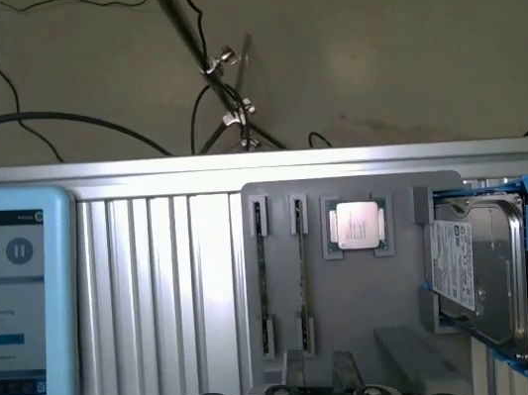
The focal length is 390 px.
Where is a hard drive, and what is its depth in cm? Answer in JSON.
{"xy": [494, 285], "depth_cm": 24.2}
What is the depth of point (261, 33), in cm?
121.7
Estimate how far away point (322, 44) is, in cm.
122.1
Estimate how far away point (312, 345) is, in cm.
34.9
